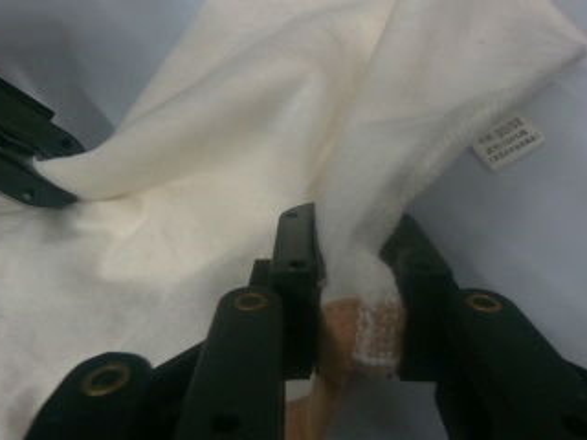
Query: Please determine whether the surface at (443, 303) is closer to the camera than the surface at (430, 202).
Result: yep
Query: Please determine whether the surface at (6, 220) is closer to the camera than the surface at (224, 279).
Result: nope
Query: Please determine whether the surface at (435, 330) is closer to the camera than the surface at (235, 180).
Result: yep
Query: Estimate the camera's range to the surface at (17, 358). (in mm)
Result: 92 millimeters
Query: Give the 3D distance separating the surface at (430, 202) and the surface at (443, 303). (in mm)
Result: 44 millimeters
Query: How far is the surface at (6, 220) away from the surface at (235, 180)? (in mm)
Result: 68 millimeters
